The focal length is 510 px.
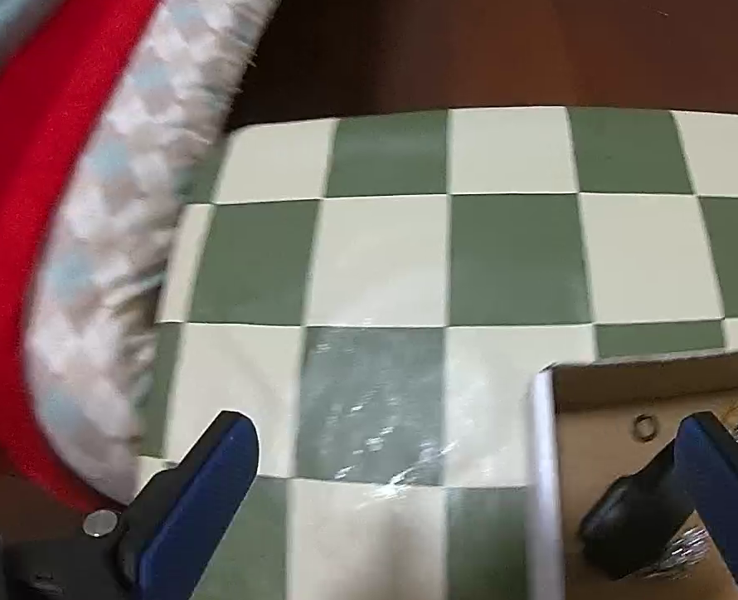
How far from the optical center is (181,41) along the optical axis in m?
0.379

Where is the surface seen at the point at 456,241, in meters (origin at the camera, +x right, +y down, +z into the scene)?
(0.046, -0.030, 0.263)

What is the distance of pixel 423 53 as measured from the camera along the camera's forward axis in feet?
2.983

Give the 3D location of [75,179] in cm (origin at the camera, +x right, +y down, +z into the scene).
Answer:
(-21.0, -7.8, 30.7)

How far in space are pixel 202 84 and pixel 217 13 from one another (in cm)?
8.7

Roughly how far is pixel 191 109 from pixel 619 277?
332 mm

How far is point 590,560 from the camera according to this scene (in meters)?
0.184

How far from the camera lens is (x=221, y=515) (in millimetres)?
95

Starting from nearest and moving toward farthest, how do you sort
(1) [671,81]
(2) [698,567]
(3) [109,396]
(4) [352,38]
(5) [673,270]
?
1. (2) [698,567]
2. (5) [673,270]
3. (3) [109,396]
4. (1) [671,81]
5. (4) [352,38]

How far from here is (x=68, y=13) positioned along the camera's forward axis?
0.385 m

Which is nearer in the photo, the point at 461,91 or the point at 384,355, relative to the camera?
the point at 384,355

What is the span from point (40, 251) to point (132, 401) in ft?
0.372

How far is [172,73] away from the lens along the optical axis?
0.366 m

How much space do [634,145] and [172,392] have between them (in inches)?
11.85

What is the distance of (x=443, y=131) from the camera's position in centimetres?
29.2

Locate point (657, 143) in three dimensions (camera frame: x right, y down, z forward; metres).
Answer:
(0.171, -0.094, 0.261)

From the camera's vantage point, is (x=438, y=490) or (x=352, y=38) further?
(x=352, y=38)

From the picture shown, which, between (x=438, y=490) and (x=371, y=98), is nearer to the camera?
(x=438, y=490)

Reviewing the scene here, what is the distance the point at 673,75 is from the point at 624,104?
15.5 centimetres

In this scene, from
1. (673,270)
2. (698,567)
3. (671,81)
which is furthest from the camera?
(671,81)

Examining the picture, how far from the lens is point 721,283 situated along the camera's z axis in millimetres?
222

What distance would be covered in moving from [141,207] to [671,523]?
352 mm

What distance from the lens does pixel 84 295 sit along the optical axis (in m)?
0.288
